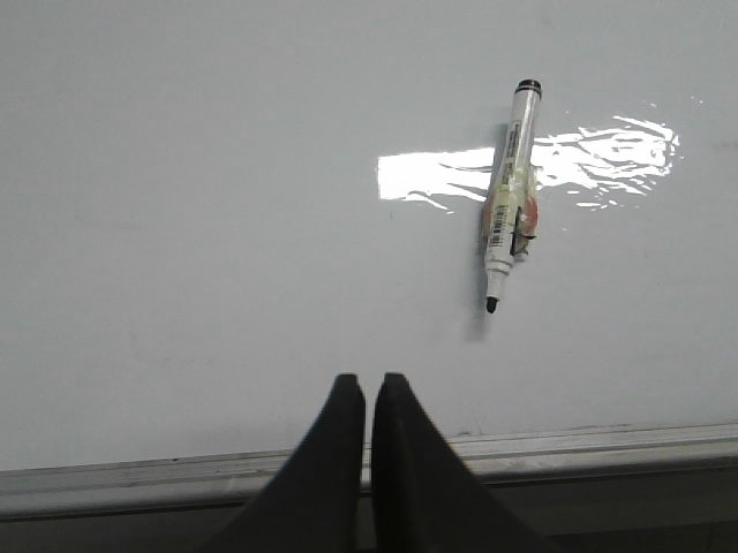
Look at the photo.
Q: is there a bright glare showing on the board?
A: yes, there's a bright patch of reflected light on it.
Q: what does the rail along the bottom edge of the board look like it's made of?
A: it looks like it's made of metal.
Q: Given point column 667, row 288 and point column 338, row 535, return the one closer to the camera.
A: Point column 338, row 535
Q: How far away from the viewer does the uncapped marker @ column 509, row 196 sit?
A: 29.9 centimetres
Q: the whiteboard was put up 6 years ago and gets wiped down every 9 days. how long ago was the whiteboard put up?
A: it was put up 6 years ago.
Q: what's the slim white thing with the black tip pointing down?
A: a marker pen
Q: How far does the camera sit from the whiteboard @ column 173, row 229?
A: 31.5 centimetres
